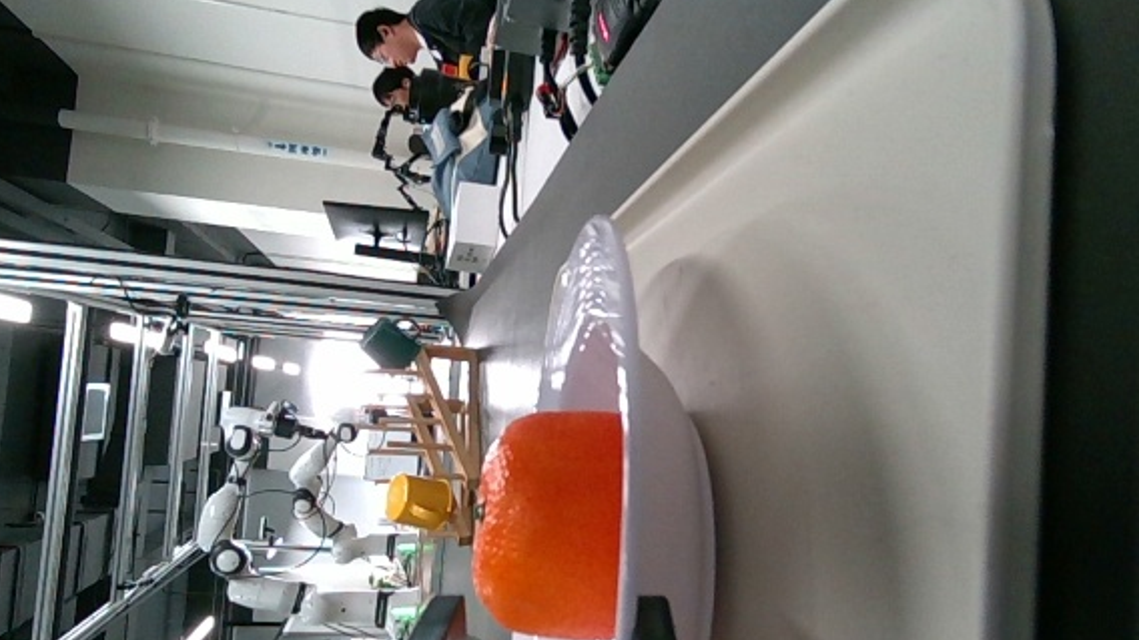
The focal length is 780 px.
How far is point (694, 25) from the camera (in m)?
0.29
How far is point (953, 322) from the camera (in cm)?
12.7
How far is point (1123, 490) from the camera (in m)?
0.10
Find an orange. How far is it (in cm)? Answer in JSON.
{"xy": [548, 536], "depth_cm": 20.1}
